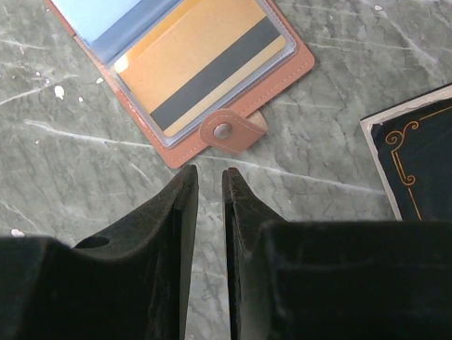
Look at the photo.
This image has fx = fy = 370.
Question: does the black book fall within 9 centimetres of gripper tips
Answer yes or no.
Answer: No

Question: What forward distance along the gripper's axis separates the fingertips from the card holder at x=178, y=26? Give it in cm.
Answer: About 9.1 centimetres

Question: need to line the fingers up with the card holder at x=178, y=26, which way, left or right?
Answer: Left

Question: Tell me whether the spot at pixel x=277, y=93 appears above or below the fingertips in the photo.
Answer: Above

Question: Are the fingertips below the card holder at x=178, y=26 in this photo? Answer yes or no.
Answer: Yes

